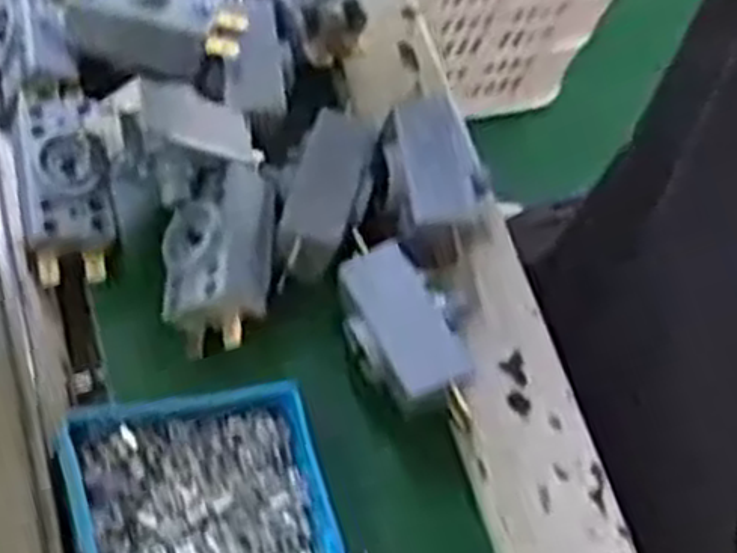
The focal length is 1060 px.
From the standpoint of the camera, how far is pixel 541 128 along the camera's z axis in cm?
126.0

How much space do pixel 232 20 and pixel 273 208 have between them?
70 mm

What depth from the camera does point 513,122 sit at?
1299 millimetres

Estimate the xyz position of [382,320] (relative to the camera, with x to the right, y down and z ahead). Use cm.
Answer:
(0.2, 1.3, 32.7)

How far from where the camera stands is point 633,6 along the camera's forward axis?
1.195 m

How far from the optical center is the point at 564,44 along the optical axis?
1251mm

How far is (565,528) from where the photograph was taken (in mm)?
329

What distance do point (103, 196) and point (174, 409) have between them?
75mm

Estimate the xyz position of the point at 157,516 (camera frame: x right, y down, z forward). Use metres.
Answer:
(-0.059, 0.067, 0.290)

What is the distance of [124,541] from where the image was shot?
0.284m

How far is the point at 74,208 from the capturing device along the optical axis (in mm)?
320

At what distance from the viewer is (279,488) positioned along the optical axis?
302mm

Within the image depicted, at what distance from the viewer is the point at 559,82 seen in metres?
1.291

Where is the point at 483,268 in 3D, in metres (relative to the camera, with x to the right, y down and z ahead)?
(0.033, -0.001, 0.366)

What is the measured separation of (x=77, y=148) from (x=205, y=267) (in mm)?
56

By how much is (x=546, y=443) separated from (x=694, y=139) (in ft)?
0.321

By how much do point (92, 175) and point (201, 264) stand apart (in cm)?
4.6

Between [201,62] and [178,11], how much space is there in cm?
1.8
